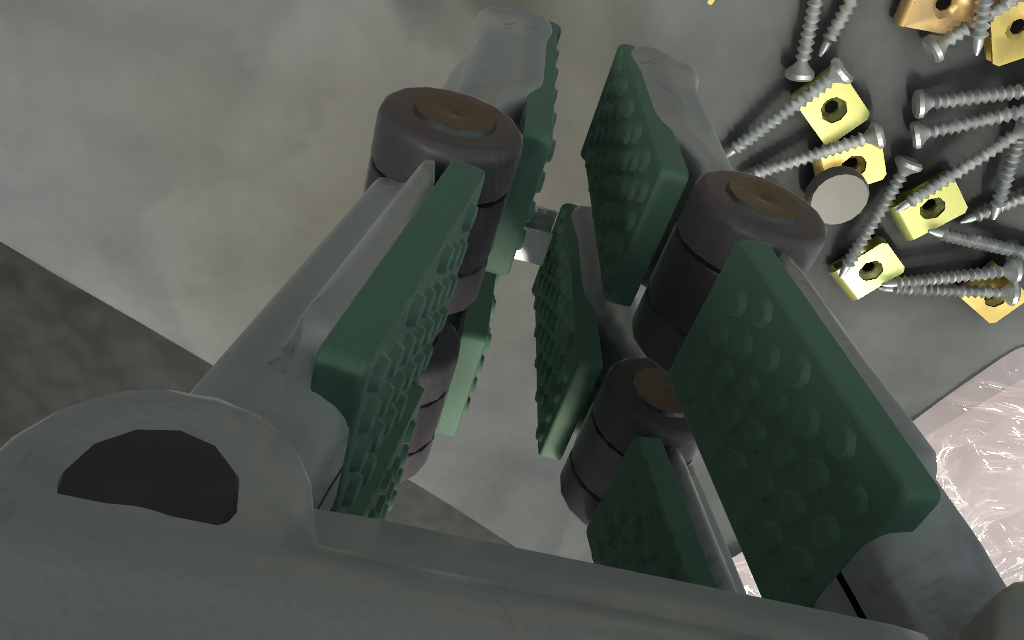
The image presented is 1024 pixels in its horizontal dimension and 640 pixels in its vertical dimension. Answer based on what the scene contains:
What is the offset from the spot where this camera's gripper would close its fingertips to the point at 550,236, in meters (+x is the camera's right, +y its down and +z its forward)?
(0.002, 0.001, 0.018)

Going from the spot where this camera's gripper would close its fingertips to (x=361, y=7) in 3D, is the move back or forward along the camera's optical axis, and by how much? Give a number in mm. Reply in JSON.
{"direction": "forward", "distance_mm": 48}

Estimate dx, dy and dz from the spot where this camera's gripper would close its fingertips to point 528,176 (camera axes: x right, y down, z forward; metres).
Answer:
(-0.003, 0.000, -0.035)

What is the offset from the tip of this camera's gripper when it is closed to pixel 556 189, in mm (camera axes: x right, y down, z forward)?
(6, -16, 72)

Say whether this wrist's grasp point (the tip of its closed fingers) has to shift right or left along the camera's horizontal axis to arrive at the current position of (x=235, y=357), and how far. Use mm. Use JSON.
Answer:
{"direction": "left", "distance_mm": 25}

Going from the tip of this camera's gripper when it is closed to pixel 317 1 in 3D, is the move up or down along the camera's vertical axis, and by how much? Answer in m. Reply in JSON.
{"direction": "up", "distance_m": 0.053}

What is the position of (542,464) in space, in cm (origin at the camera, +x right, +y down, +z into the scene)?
(1.0, 4.7, 25.7)

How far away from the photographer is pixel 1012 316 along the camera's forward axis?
218mm

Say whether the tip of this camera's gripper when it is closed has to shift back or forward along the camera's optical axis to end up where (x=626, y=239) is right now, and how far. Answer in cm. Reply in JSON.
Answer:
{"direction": "back", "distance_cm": 2.9}

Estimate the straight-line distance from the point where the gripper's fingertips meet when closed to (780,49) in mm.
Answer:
87

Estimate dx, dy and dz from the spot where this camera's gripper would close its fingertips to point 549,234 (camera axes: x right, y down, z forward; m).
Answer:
(0.002, 0.001, 0.018)

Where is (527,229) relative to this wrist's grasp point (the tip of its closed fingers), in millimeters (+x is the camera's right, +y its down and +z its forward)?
(-2, 0, 17)

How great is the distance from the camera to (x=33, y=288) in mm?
973

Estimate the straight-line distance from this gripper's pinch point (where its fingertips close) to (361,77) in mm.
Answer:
81

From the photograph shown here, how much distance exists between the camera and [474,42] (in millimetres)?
119

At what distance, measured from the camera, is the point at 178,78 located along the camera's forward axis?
18.6 centimetres

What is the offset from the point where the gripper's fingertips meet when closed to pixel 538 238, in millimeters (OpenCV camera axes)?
(0, 2, 18)
